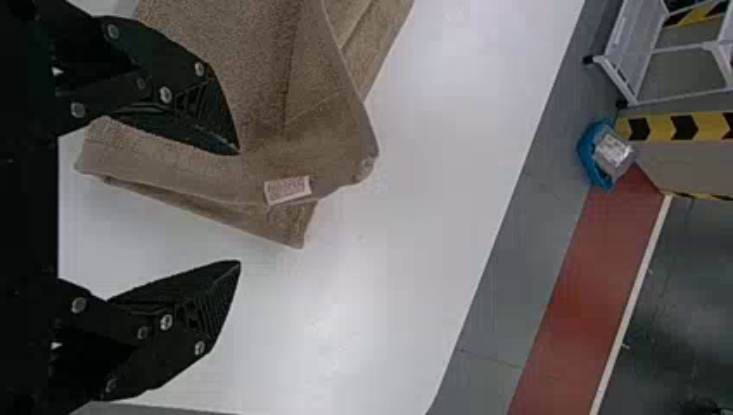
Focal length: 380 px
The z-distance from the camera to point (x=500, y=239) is 162 cm.
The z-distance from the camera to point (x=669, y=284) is 268 cm.
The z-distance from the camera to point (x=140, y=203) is 23 cm.
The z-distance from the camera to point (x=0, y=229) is 9 cm.
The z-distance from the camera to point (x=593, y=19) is 178 cm.
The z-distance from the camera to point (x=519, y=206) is 166 cm.
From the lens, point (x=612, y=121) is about 196 cm away.
